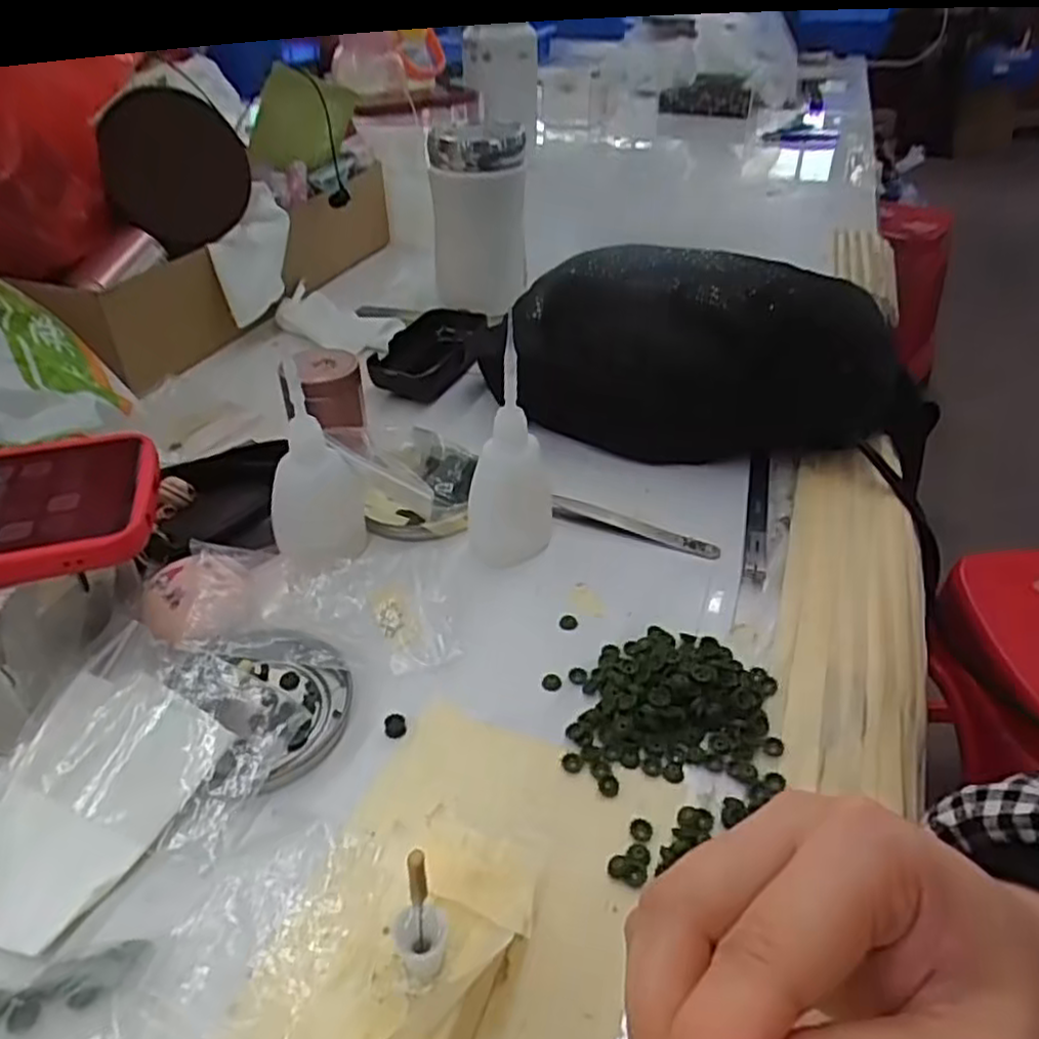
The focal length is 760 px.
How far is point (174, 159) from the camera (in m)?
0.539
